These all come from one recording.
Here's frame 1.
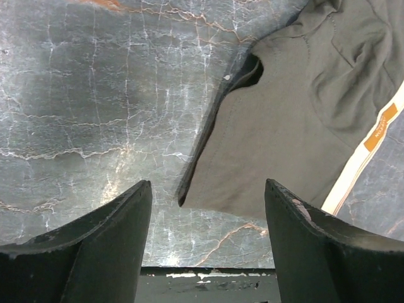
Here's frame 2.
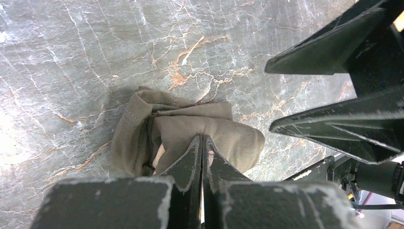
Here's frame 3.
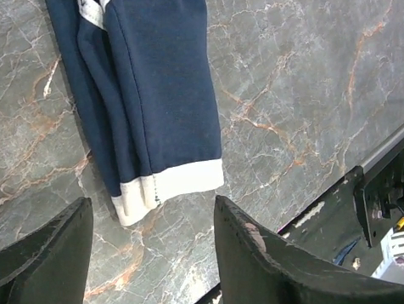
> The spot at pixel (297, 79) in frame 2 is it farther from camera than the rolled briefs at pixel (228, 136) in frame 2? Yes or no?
Yes
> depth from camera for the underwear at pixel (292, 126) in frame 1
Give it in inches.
9.4 inches
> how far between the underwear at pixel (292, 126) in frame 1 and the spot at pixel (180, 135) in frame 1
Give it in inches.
4.2 inches
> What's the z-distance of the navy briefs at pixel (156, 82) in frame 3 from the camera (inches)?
7.0 inches
